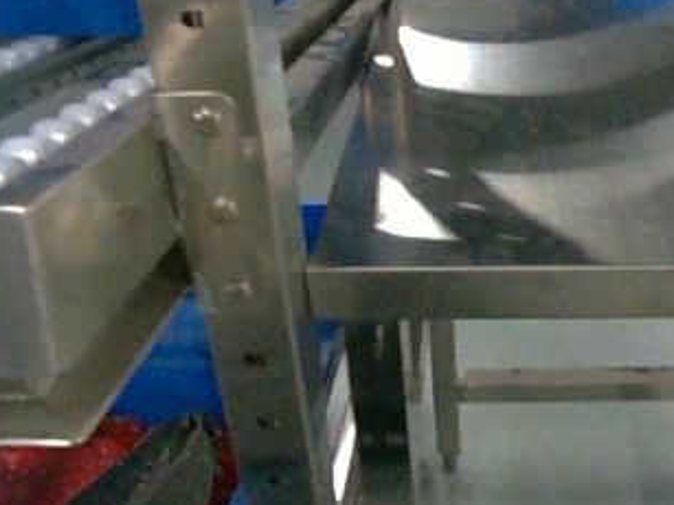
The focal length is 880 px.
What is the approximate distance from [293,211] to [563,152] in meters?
0.246

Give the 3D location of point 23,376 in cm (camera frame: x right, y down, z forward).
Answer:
(-11.3, 4.5, 34.8)

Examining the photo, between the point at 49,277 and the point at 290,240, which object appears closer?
the point at 49,277

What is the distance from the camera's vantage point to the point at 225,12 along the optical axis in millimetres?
404

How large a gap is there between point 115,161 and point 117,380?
0.094 m

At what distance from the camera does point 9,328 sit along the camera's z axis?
340 millimetres

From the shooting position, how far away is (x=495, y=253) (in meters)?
0.522

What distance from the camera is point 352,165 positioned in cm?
64.0

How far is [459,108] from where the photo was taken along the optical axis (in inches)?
28.31

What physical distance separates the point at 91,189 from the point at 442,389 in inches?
39.24

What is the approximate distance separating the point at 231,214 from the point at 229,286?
0.150 ft

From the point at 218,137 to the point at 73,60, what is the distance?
0.453 m

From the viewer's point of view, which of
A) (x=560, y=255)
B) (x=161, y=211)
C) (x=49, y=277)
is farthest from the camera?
(x=560, y=255)

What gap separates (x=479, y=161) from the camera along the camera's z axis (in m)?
0.634

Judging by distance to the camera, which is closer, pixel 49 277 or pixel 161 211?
pixel 49 277

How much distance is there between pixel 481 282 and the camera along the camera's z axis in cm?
50.9

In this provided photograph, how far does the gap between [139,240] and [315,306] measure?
0.464ft

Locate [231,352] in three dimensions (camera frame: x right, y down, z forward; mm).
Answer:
(-57, 56, 512)

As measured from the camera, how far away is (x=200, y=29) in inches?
16.12

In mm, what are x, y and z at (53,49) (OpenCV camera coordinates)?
(-242, -178, 816)

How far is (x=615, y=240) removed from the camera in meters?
0.524

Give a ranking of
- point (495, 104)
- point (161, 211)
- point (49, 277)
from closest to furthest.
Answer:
point (49, 277) < point (161, 211) < point (495, 104)
